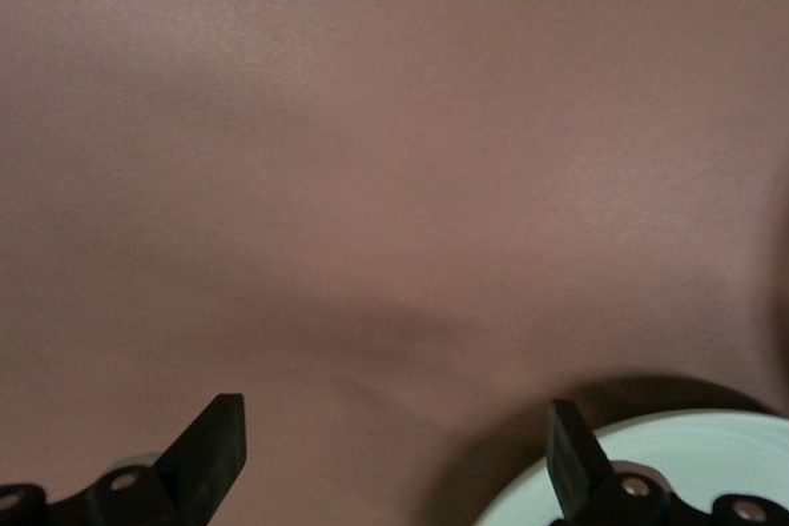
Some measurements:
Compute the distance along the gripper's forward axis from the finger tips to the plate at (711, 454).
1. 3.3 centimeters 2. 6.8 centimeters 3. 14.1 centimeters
1

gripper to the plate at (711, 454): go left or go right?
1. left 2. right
2

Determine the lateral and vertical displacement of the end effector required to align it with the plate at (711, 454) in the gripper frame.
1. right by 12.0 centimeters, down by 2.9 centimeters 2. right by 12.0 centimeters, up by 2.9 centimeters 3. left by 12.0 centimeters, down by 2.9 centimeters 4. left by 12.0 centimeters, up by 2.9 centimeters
1

